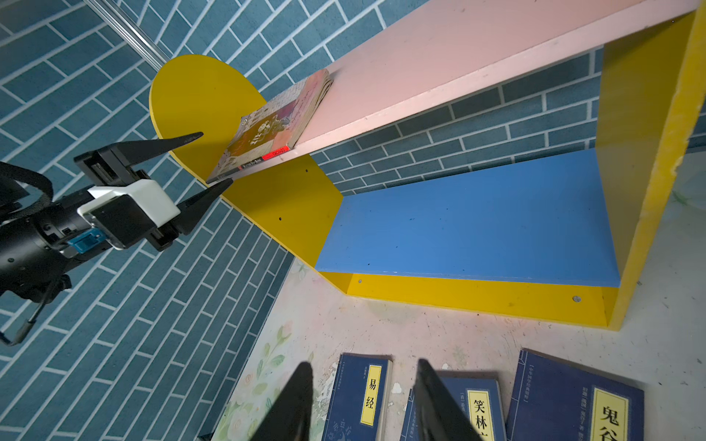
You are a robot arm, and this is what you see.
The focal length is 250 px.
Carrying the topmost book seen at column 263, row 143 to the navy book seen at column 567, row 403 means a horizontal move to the right in the frame.
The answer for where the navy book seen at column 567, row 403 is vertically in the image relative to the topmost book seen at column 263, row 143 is down.
